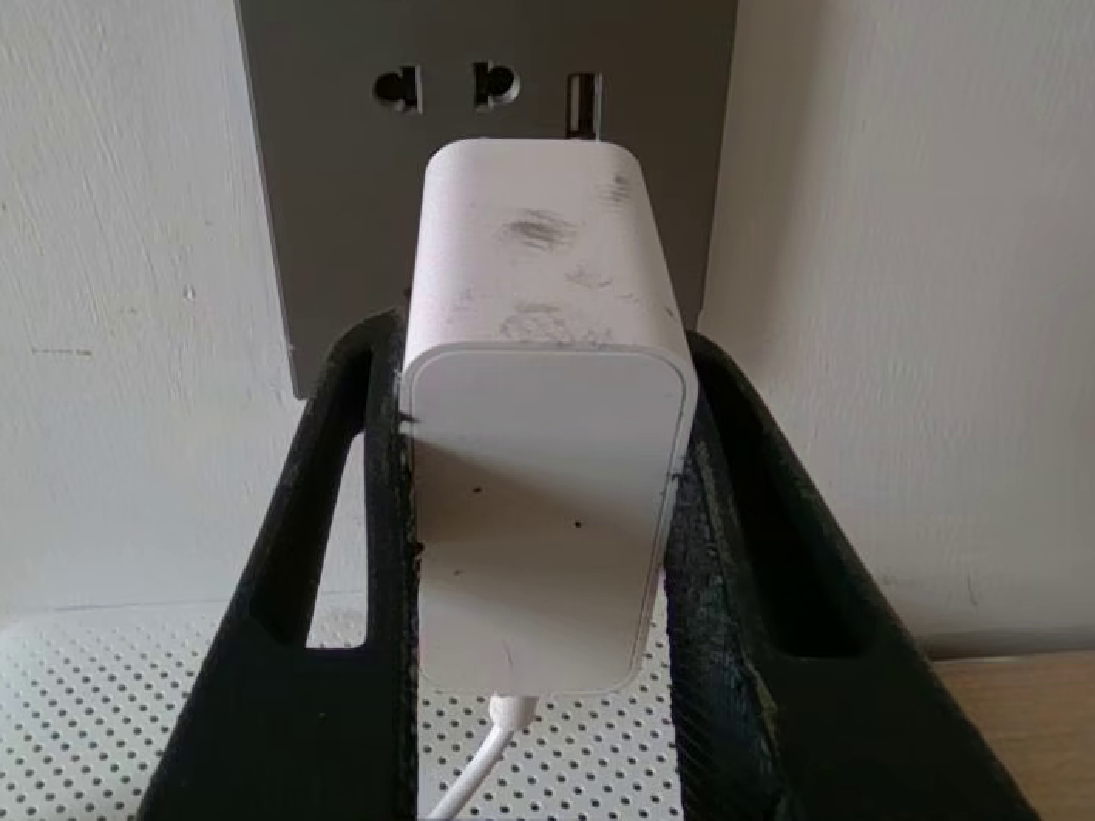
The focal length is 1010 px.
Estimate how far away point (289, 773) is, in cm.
7.0
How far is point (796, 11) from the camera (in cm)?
17.3
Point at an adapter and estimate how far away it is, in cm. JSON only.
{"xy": [545, 442], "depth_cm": 10.5}
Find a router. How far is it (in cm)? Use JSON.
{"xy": [71, 749], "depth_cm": 21.7}
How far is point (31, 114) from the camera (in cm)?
17.8
